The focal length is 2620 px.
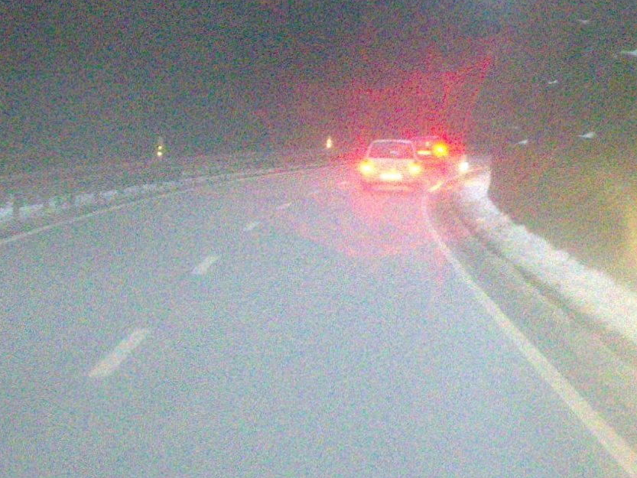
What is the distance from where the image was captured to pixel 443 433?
14.1 m

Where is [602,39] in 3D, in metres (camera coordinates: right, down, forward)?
(4.66, -3.25, 42.74)

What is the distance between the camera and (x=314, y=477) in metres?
11.9

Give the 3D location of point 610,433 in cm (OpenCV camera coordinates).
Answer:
(155, 102, 1386)

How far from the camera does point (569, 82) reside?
43.8 meters

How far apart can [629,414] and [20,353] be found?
4998mm

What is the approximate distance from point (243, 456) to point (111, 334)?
7526 mm

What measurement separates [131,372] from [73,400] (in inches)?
78.8

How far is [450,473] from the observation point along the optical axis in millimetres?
11892

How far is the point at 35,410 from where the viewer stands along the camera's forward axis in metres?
14.7

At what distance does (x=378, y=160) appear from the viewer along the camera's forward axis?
2672 inches

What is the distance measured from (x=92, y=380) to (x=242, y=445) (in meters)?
3.35

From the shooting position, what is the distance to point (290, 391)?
15982mm

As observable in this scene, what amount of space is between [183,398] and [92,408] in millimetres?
564

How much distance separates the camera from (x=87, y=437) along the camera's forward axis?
44.4ft

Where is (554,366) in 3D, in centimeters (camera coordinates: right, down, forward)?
(162, 87, 1804)

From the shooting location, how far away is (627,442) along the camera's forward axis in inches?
538
